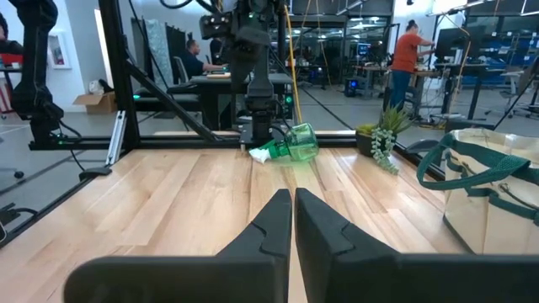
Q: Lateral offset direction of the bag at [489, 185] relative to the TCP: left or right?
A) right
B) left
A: A) right
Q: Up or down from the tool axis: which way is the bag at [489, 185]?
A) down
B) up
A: A) down
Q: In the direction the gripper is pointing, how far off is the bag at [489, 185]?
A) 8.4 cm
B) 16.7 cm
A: B) 16.7 cm
